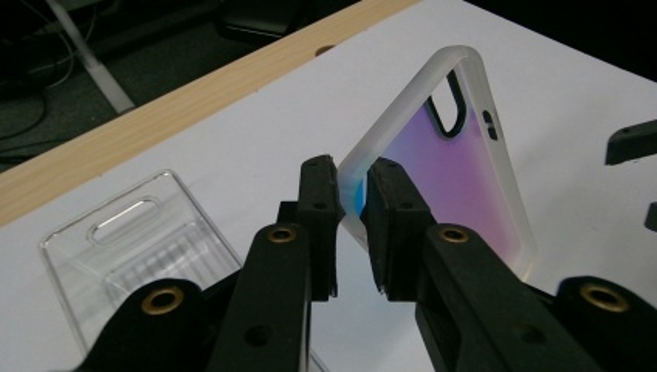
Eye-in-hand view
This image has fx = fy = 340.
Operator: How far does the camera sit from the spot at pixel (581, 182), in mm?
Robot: 349
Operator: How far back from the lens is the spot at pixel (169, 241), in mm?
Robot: 299
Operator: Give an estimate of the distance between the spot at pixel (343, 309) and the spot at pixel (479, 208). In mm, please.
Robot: 165
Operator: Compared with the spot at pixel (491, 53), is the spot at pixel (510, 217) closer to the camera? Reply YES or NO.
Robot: YES
